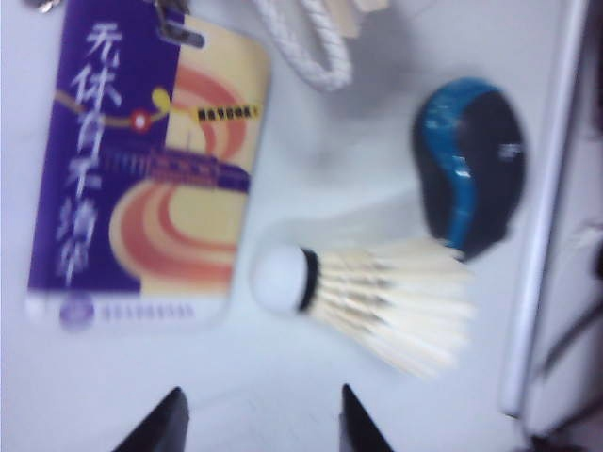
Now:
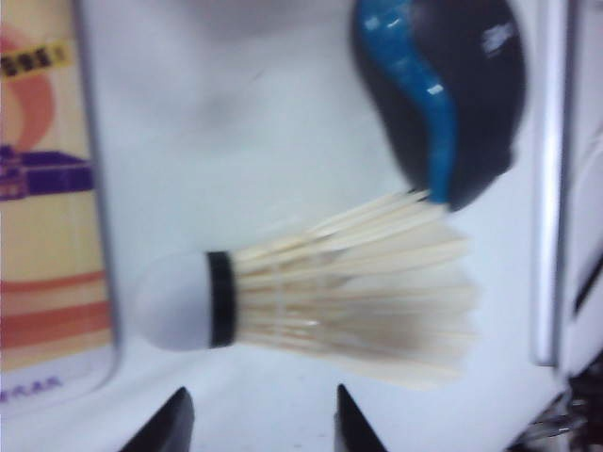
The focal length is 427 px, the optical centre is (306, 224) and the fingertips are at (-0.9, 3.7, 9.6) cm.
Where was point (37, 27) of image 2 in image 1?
[249, 94]
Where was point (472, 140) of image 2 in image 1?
[482, 214]
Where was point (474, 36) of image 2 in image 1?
[494, 145]
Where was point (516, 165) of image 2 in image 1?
[509, 240]
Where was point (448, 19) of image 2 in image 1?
[480, 132]
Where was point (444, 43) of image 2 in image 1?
[474, 147]
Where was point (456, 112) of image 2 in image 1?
[475, 193]
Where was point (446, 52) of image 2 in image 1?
[475, 152]
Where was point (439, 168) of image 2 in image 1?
[458, 227]
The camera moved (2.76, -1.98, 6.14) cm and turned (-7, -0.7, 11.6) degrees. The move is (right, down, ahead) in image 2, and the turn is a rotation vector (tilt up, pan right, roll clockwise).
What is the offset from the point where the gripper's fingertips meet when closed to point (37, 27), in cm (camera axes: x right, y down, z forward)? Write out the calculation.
Same point in image 1: (249, 94)
Lens distortion: small
Corrected for the turn = (249, 94) rotated by (7, 0.7, -11.6) degrees = (220, 50)
Parallax in x = 220 - 37 = 183 px
Pixels from centre = 220 - 306 = -86 px
Depth = (focal length * move right - pixels from centre * move ahead) / parallax = (427 * 2.76 - (-86) * 6.14) / 183 = (1178.52 - (-528.04)) / 183 = 1706.56 / 183 = 9.3 cm
Right of the camera = (x - centre x) * depth / focal length = (37 - 306) * 9.3 / 427 = -5.9 cm
Down from the camera = (y - centre y) * depth / focal length = (27 - 224) * 9.3 / 427 = -4.3 cm
Offset = (right, down, depth) - fingertips = (-5.9, -4.3, 9.3) - (-0.9, 3.7, 9.6) = (-5.0, -8.0, -0.3) cm
Would closing now pinch that exact spot? no
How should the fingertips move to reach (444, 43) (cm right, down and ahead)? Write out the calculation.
Same point in image 1: (474, 147)
Lens distortion: small
Corrected for the turn = (474, 147) rotated by (7, 0.7, -11.6) degrees = (461, 57)
Parallax in x = 461 - 444 = 17 px
Pixels from centre = 461 - 306 = 155 px
Depth = (focal length * move right - pixels from centre * move ahead) / parallax = (427 * 2.76 - 155 * 6.14) / 17 = (1178.52 - 951.7) / 17 = 226.82 / 17 = 13.3 cm
Right of the camera = (x - centre x) * depth / focal length = (444 - 306) * 13.3 / 427 = 4.3 cm
Down from the camera = (y - centre y) * depth / focal length = (43 - 224) * 13.3 / 427 = -5.6 cm
Offset = (right, down, depth) - fingertips = (4.3, -5.6, 13.3) - (-0.9, 3.7, 9.6) = (5.2, -9.3, 3.7) cm
Would closing now pinch that exact spot? no
